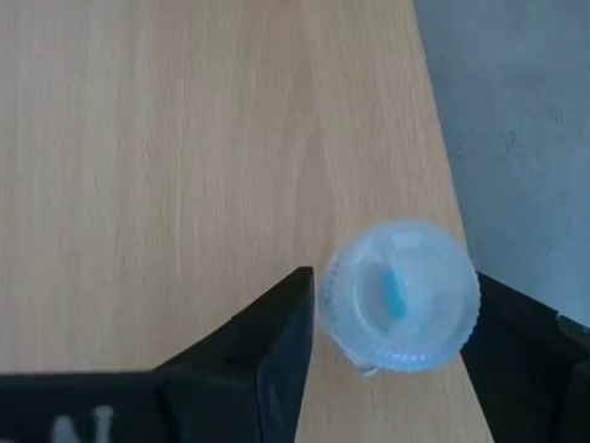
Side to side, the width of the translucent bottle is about 3.4 cm.
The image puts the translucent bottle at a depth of 8.2 cm.
